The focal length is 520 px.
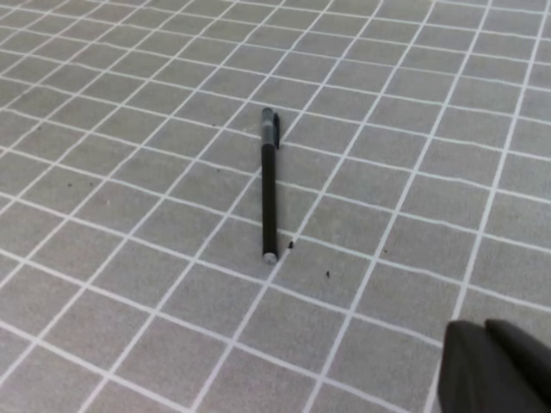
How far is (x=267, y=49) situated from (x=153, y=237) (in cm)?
22.6

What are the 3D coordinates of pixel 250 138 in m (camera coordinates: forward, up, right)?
(0.368, 0.059, -0.011)

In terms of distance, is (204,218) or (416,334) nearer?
(416,334)

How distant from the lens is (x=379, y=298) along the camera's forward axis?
26.1 centimetres

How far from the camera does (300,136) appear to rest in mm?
360

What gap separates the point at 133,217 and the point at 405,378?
181 mm

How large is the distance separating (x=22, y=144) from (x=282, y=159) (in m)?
0.188

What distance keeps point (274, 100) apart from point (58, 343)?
23.4 cm

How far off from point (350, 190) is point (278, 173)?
0.048 m

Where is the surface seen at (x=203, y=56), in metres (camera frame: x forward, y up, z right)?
(0.458, 0.144, -0.055)

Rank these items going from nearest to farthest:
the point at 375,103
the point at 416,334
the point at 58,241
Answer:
1. the point at 416,334
2. the point at 58,241
3. the point at 375,103

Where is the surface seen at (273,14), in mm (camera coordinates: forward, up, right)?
(494, 195, 7)

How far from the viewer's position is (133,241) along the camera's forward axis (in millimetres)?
302

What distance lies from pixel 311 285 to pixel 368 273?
31 mm

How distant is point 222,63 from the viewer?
446 mm

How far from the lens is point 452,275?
267 mm

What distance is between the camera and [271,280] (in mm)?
274

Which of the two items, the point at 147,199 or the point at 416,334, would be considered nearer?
the point at 416,334

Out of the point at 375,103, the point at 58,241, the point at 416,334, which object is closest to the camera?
the point at 416,334

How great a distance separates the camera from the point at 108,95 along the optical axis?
1.389 ft

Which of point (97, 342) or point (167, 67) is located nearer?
point (97, 342)

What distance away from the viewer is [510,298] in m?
0.254

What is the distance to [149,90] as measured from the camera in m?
0.424
